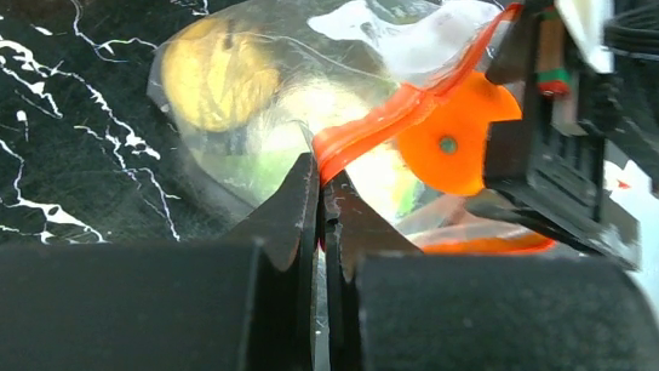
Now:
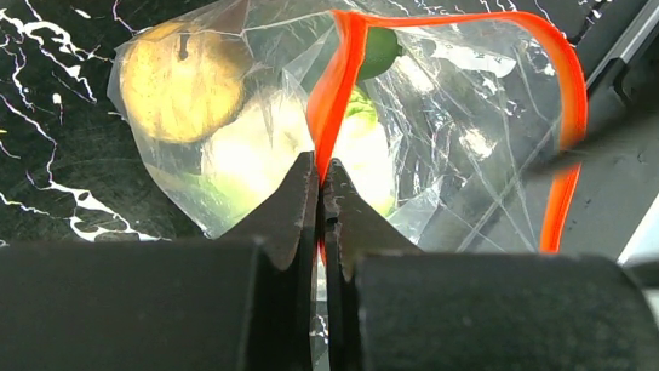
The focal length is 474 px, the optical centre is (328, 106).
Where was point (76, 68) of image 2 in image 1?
[40, 85]
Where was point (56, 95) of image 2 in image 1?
[20, 112]
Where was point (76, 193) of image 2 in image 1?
[46, 208]
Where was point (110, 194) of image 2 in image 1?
[81, 207]
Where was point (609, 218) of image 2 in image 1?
hidden
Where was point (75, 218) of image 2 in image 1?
[46, 233]
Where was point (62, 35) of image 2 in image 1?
[24, 53]
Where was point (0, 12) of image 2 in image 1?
out of view
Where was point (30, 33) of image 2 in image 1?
out of view
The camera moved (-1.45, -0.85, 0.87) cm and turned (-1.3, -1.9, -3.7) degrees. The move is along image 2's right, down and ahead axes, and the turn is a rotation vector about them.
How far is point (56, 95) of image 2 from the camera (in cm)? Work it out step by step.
In image 1: (20, 112)
Lens distortion: small
With the camera's turn undone = (20, 112) rotated by (1.3, 1.9, 3.7) degrees = (42, 82)
Parallax in x = 42 − 56 = -14 px
Pixels from centre = 42 − 328 = -286 px
Depth = (focal length × move right − pixels from centre × move ahead) ÷ parallax = (474 × (-1.45) − (-286) × 0.87) ÷ (-14) = (-687.3 − (-248.82)) ÷ (-14) = -438.48 ÷ (-14) = 31.3 cm
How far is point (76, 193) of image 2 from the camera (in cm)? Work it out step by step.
In image 1: (46, 208)
Lens distortion: small
With the camera's turn undone = (46, 208) rotated by (1.3, 1.9, 3.7) degrees = (63, 178)
Parallax in y = 178 − 193 = -15 px
Pixels from centre = 178 − 106 = 72 px
Depth = (focal length × move down − pixels from centre × move ahead) ÷ parallax = (474 × (-0.85) − 72 × 0.87) ÷ (-15) = (-402.9 − 62.64) ÷ (-15) = -465.54 ÷ (-15) = 31.0 cm
